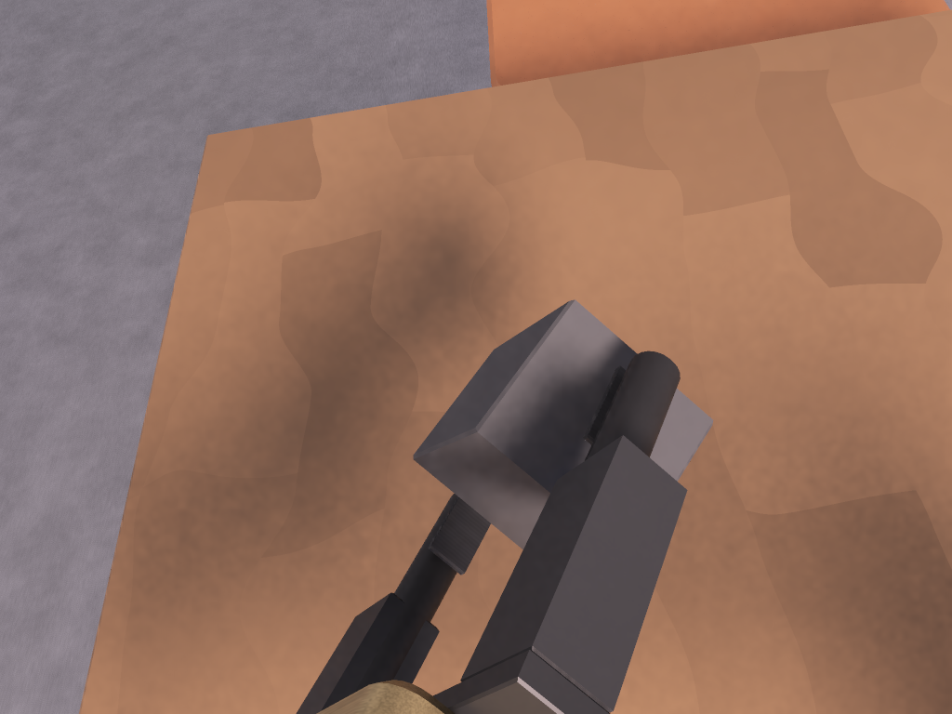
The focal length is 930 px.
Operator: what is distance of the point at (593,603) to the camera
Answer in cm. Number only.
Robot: 15.7
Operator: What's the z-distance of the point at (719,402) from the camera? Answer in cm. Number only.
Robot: 43.5
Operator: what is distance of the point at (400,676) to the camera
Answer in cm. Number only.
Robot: 24.0
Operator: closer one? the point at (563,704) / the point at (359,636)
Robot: point at (563,704)
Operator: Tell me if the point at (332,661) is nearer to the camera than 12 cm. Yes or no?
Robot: no
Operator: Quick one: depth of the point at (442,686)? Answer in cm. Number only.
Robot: 37.3
